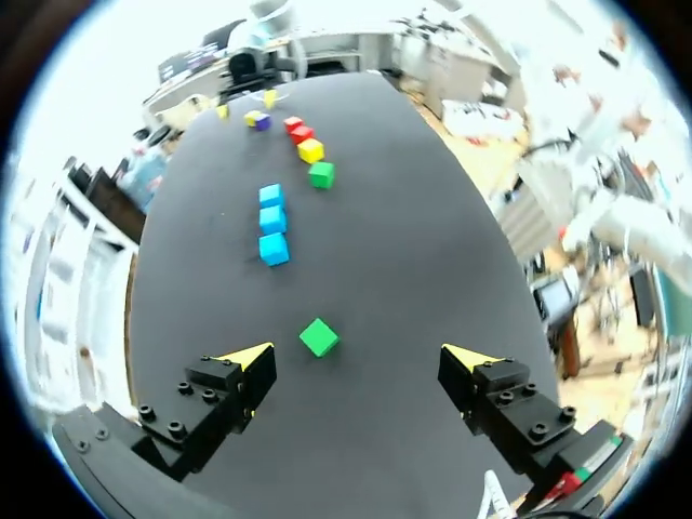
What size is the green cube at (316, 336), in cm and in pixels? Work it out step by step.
True size ≈ 3.5 cm
Edges: (307, 327), (330, 350)
Size in the image = √((330 − 307)² + (350 − 327)²) = 33 px
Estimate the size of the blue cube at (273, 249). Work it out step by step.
True size ≈ 4.0 cm
Edges: (270, 234), (276, 264)
Size in the image = √((276 − 270)² + (264 − 234)²) = 31 px
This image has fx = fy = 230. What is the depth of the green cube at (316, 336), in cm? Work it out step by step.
Depth = focal length × true size ÷ size in the image = 230 × 3.5 ÷ 33 = 24.4 cm
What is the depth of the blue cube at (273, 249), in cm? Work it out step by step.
Depth = focal length × true size ÷ size in the image = 230 × 4.0 ÷ 31 = 29.7 cm
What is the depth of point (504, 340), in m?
0.247
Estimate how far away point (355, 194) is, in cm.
34.6
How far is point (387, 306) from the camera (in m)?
0.273
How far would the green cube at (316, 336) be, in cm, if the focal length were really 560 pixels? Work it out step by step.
Depth = focal length × true size ÷ size in the image = 560 × 3.5 ÷ 33 = 59.4 cm
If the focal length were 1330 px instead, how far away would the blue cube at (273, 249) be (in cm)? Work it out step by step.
Depth = focal length × true size ÷ size in the image = 1330 × 4.0 ÷ 31 = 171.6 cm
